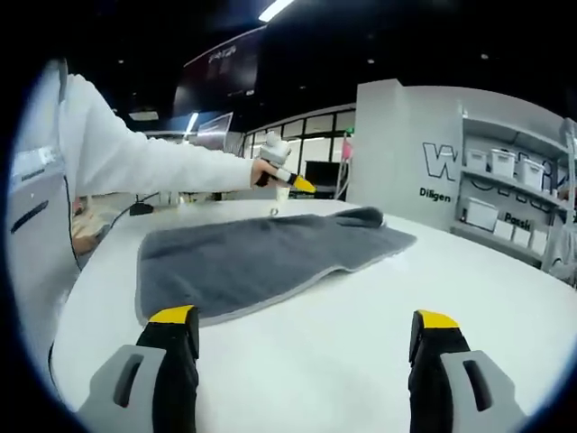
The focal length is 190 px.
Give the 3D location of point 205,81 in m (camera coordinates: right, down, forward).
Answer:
(-0.421, -0.640, 0.591)

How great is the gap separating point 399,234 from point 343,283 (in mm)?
384

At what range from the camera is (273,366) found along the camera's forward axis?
0.421 ft

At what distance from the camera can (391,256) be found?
0.396 metres

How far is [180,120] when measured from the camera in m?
4.727

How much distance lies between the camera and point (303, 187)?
0.424 m

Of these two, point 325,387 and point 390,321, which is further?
point 390,321

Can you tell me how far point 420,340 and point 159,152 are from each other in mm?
461

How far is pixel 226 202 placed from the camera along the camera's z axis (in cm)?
80.1

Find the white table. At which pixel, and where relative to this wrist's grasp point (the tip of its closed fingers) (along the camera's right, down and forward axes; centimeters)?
[406,315], offset (12.8, 6.3, 7.3)

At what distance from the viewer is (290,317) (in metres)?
0.195

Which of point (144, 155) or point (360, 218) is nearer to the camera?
point (144, 155)

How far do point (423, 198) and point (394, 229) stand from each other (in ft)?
6.852

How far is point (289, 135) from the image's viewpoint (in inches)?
193.24

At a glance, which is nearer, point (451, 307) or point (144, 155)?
point (451, 307)

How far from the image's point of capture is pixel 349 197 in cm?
289.8

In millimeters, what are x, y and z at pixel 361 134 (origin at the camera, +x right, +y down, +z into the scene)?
(951, -1391, 2599)

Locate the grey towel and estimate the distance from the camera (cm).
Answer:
[261, 257], 31.3 cm

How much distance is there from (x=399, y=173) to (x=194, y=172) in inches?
104.80
